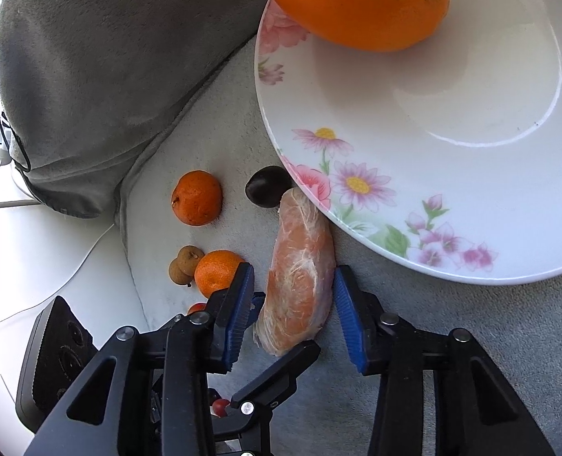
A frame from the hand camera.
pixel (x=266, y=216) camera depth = 6 inches
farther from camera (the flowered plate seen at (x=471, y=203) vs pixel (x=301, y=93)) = pixel (x=301, y=93)
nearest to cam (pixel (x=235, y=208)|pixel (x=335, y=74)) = pixel (x=335, y=74)
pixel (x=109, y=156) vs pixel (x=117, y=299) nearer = pixel (x=109, y=156)
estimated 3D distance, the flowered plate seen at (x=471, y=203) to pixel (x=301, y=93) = 3 inches
